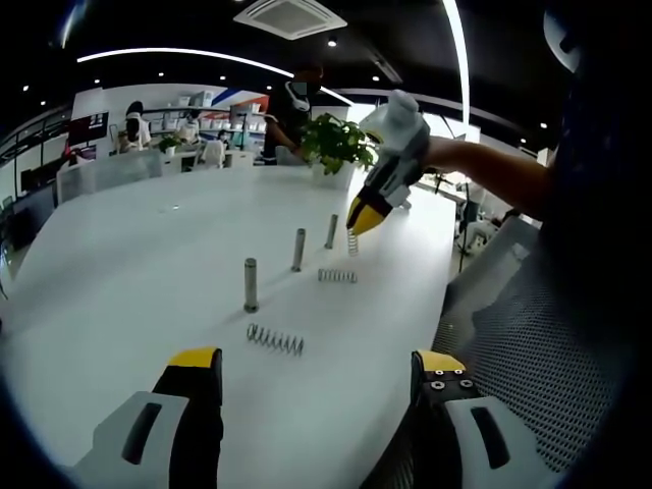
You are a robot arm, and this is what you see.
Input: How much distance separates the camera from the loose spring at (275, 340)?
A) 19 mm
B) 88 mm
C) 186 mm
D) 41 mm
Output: C) 186 mm
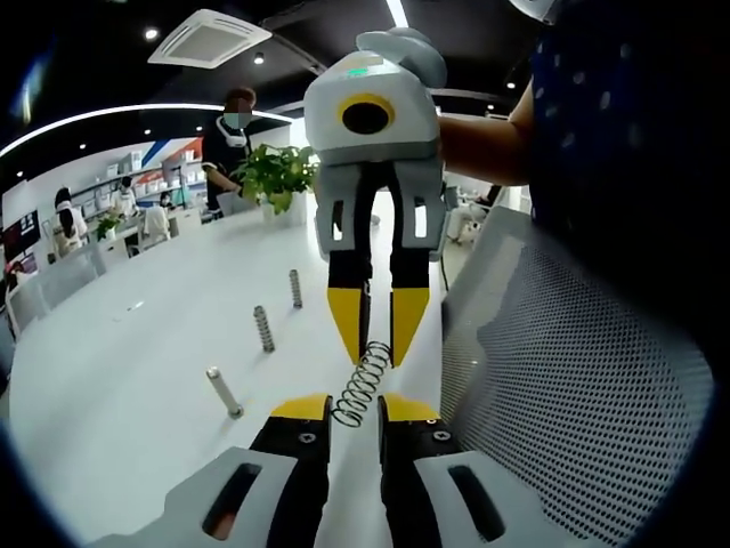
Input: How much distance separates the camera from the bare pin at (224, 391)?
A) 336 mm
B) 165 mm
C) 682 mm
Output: B) 165 mm
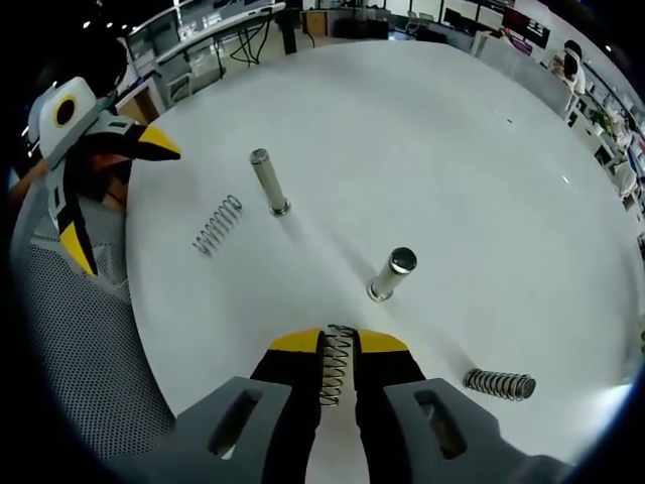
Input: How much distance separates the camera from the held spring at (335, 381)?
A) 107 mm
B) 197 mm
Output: A) 107 mm
